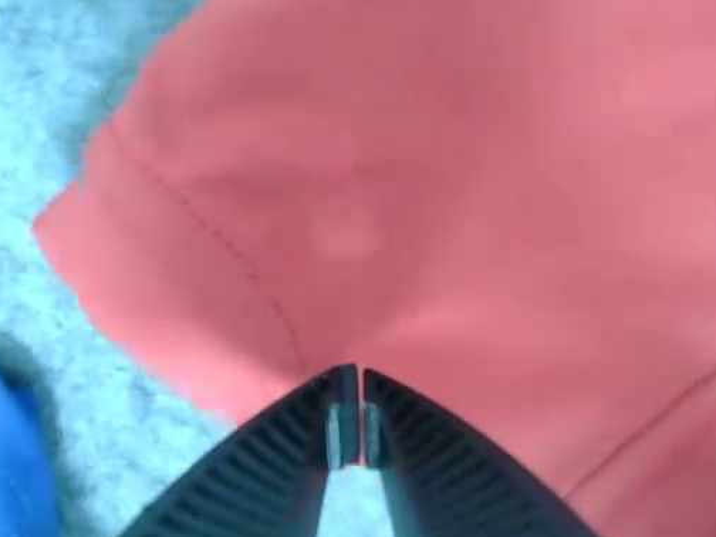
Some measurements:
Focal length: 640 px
For this image, determine the depth of point column 639, row 128. Use cm.
Answer: 12.3 centimetres
Say the depth of the red shirt at column 510, row 174. Use cm.
Answer: 12.6 centimetres
From the camera, how far is point column 240, row 328, in cm?
Answer: 13.7 centimetres
Is point column 564, row 321 in excess of 8 centimetres from the lens?
Answer: Yes
What is the depth value of point column 415, row 110, in cm?
Answer: 12.3 centimetres
